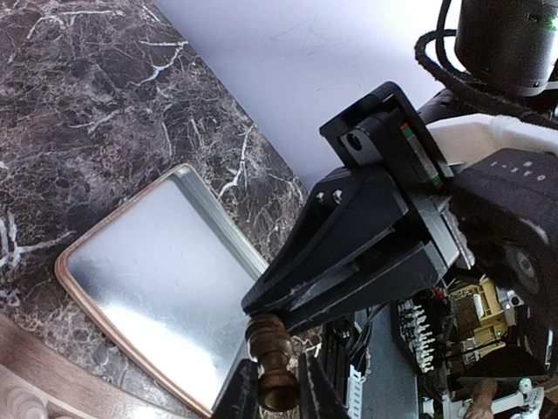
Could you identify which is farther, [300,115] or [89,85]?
[300,115]

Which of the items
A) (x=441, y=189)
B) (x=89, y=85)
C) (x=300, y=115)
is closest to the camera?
(x=441, y=189)

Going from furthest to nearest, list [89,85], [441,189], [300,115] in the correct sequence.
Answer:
[300,115]
[89,85]
[441,189]

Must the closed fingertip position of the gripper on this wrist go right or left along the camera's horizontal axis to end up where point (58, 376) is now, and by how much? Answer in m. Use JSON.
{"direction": "left", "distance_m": 0.110}

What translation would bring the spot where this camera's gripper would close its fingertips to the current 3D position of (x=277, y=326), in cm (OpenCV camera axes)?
(0.0, -1.0, 1.7)

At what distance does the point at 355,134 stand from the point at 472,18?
0.086 m

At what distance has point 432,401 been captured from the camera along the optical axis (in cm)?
66.3

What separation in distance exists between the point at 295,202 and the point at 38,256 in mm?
380

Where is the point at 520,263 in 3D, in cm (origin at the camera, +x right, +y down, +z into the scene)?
(6.1, 1.3, 5.4)

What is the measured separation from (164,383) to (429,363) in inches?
31.78

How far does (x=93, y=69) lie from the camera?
234 millimetres

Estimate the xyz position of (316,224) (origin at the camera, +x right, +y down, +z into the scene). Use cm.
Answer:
(2.2, 0.7, 14.5)

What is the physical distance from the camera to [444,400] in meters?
0.754

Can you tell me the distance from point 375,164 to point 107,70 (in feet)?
0.920

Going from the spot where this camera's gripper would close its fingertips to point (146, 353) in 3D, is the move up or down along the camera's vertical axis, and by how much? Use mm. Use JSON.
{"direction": "down", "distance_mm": 44}

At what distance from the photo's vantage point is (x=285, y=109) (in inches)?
20.94

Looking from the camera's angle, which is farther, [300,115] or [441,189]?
[300,115]

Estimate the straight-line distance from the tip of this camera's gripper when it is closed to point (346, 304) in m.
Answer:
0.038

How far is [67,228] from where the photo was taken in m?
0.170

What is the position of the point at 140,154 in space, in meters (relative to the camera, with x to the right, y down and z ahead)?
(-0.119, -0.051, 0.252)

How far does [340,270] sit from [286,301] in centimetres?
2.5

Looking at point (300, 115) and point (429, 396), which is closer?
point (300, 115)

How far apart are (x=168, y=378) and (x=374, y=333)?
1.499ft

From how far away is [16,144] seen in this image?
15.2 cm

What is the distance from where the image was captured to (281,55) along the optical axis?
0.472 metres

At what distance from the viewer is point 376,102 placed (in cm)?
10.6

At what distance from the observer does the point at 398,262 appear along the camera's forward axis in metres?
0.107
